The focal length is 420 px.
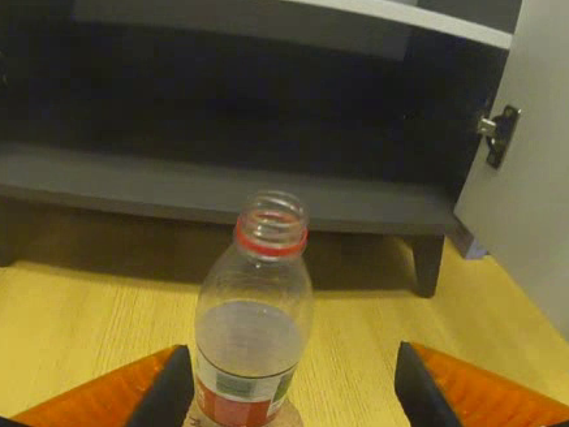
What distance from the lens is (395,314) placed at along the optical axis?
0.443m

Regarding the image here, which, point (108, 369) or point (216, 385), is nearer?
point (216, 385)

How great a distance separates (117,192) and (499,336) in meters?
0.445

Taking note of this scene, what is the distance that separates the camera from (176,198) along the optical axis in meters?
0.356

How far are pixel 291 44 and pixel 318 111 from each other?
120 millimetres

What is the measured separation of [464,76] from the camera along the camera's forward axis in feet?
1.276

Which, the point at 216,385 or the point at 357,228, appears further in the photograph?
the point at 357,228

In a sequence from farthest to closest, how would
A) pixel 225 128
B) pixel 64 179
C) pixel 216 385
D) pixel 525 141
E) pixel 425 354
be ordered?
pixel 225 128 → pixel 64 179 → pixel 525 141 → pixel 216 385 → pixel 425 354

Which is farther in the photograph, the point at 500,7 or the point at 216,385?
the point at 500,7

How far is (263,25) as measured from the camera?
50.8 cm

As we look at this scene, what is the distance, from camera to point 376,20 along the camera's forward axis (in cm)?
51.3

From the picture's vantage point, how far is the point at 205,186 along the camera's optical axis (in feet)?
1.256

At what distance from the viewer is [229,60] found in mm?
534

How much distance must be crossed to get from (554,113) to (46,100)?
0.547 m

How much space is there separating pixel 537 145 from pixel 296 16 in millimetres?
381

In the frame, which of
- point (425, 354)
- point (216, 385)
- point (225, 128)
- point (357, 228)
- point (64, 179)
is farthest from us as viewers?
point (225, 128)

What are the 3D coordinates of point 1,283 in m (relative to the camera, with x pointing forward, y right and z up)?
(0.354, -0.289, -0.093)

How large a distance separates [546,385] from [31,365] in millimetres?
508

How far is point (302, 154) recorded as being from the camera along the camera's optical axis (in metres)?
0.478

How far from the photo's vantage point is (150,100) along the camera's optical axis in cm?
53.0

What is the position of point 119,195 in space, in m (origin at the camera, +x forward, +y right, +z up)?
(0.337, -0.142, 0.014)

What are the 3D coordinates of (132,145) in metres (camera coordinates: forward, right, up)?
(0.418, -0.163, 0.079)

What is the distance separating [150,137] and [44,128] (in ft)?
0.404
